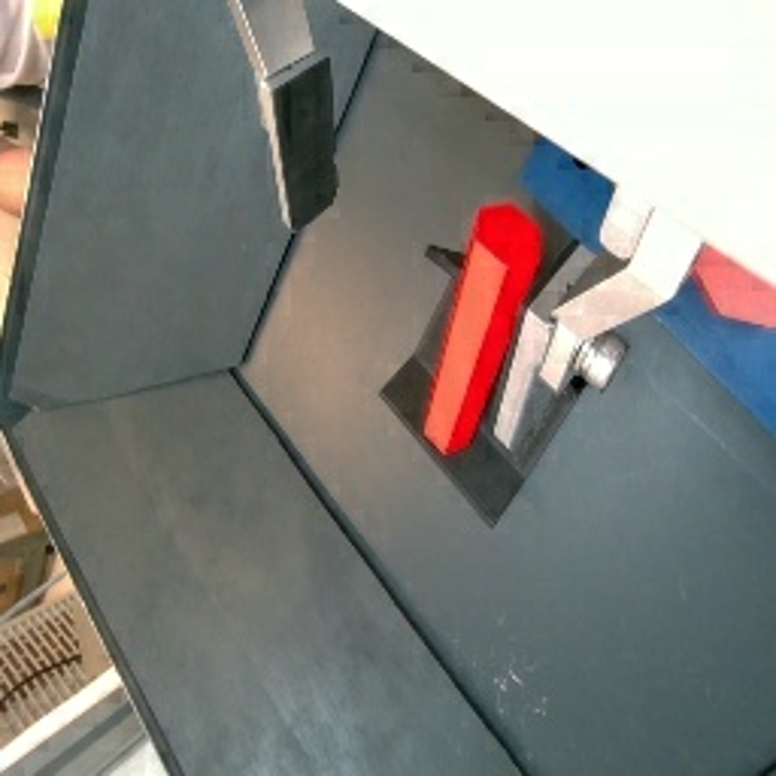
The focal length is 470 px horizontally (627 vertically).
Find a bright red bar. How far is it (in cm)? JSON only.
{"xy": [504, 250], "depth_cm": 24.9}
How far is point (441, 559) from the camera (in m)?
0.415
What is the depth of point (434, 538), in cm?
41.7
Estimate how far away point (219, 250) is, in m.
0.453
